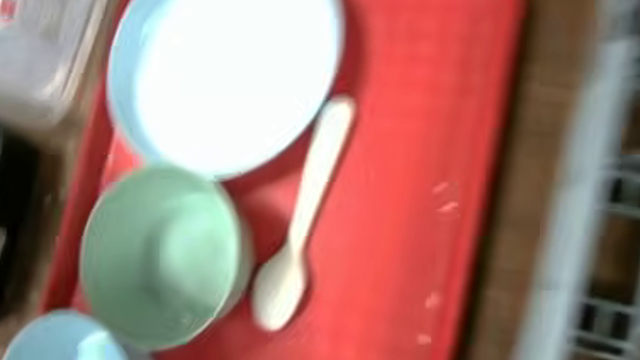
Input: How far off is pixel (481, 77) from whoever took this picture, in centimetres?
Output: 34.7 centimetres.
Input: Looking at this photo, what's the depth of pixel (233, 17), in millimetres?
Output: 413 millimetres.
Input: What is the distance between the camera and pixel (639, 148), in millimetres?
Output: 303 millimetres.
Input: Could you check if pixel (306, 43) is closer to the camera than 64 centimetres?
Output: Yep.
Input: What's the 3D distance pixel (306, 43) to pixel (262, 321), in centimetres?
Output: 19.1 centimetres.
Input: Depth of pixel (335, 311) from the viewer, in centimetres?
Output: 34.7 centimetres.
